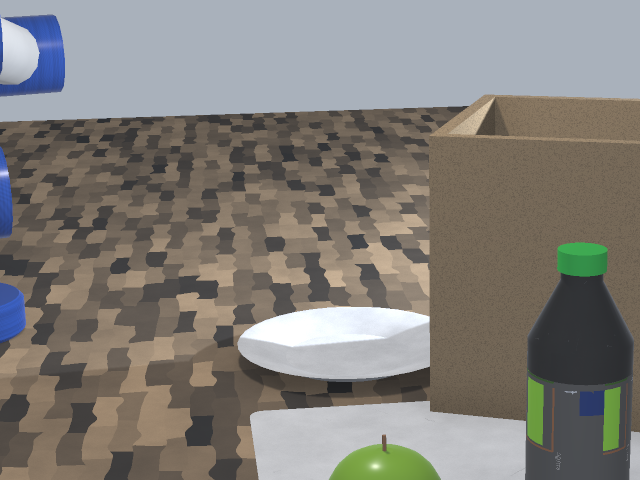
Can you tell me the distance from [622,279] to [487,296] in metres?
0.102

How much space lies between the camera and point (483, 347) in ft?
3.572

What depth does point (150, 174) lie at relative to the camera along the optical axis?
6.598 ft

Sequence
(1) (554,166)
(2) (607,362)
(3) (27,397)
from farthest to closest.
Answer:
(3) (27,397) → (1) (554,166) → (2) (607,362)

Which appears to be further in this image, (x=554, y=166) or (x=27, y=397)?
(x=27, y=397)

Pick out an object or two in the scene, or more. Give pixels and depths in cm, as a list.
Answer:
- bottle [579, 376]: 85.0 cm

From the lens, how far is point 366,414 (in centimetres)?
111.3

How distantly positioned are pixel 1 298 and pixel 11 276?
0.202 meters

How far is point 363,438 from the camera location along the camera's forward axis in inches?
42.00

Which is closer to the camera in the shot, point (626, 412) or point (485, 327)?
point (626, 412)

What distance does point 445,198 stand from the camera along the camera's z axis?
1068mm

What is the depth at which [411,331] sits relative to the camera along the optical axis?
4.191 ft

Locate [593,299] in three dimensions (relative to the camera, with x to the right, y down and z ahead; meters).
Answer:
(0.165, 0.036, 0.854)

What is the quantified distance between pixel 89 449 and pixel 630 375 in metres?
0.417

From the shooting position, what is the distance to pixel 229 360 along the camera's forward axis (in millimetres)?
1244

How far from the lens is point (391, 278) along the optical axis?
1479 millimetres

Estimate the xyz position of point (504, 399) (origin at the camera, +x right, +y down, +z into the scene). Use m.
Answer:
(0.142, 0.123, 1.094)

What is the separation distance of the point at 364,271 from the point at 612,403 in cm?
66.5
